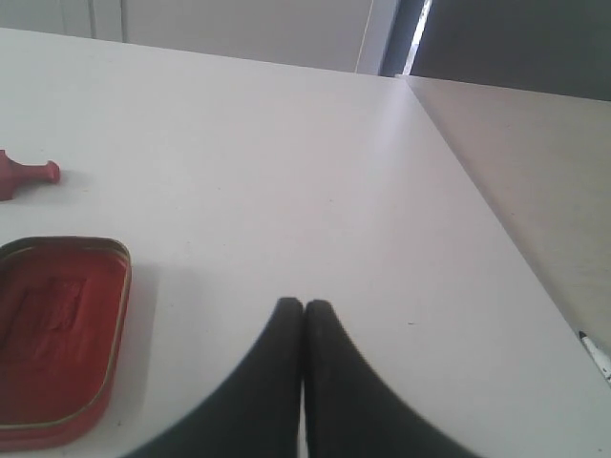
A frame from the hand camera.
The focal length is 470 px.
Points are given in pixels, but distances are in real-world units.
The vector from the point at [155, 152] to the point at [74, 437] has a length of 290 mm.
By my estimate, the point at [174, 70] is 645 mm from the camera.
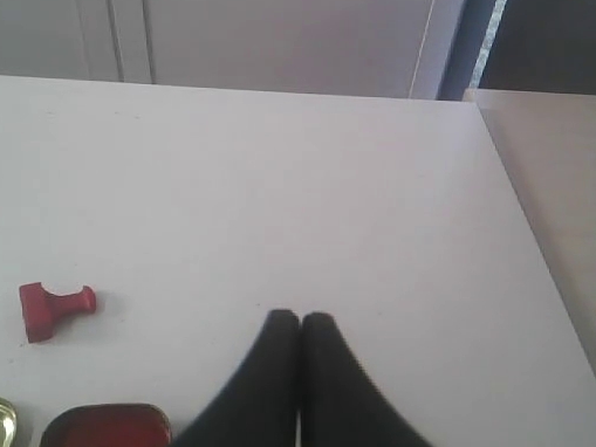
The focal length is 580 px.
The vector from the point at [39, 50] to the point at [260, 38] has a length of 386 mm.
By my estimate, the point at [80, 262] is 522 mm from the camera.
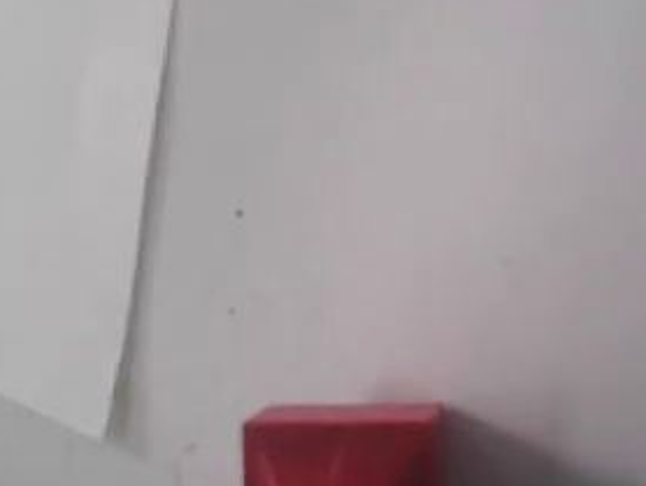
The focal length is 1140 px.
The vector from the point at [572, 29] to the point at [586, 345] has a length of 35 mm.
By my estimate, the point at [75, 429] is 171 mm from the camera.
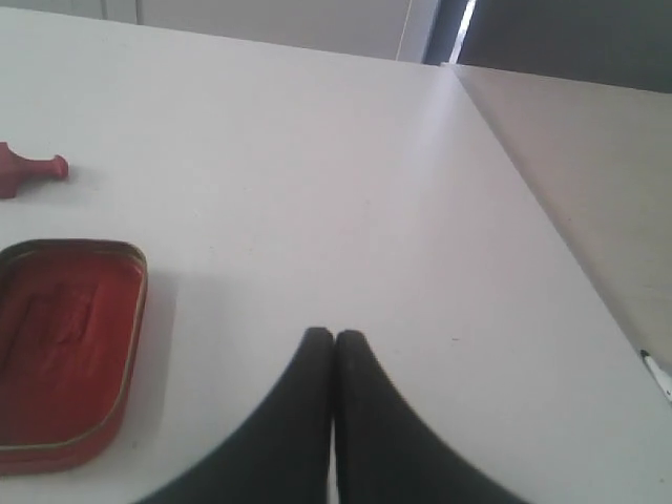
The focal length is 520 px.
The vector from the point at [337, 350] to the point at [212, 20] has a length of 961 mm.
By my estimate, the point at [337, 350] is 98 mm from the camera.
